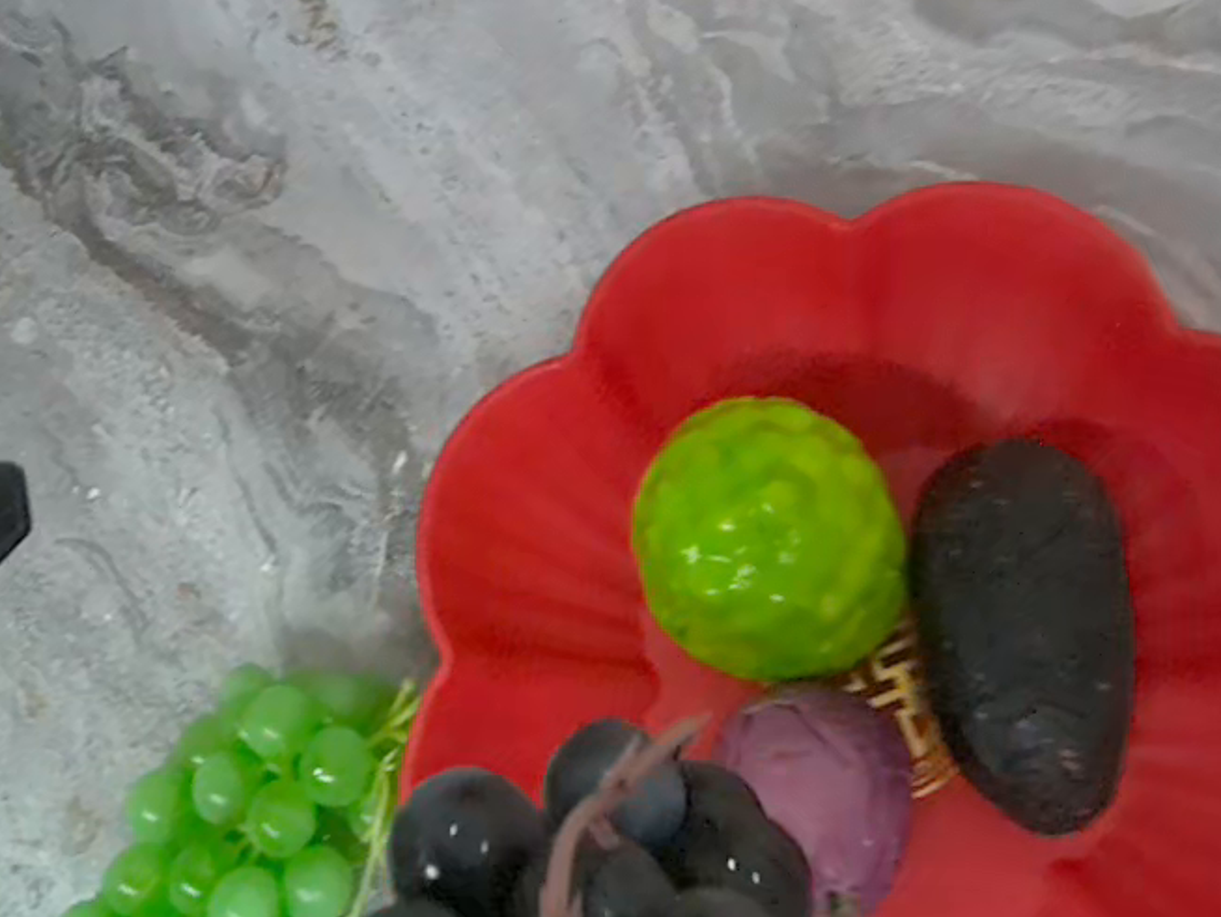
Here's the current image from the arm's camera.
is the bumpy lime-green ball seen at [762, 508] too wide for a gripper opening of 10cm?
no
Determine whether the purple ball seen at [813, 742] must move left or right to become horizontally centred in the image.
left
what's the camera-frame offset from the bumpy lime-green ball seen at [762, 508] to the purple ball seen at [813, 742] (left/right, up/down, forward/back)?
right 1.1cm, down 5.2cm, back 0.5cm
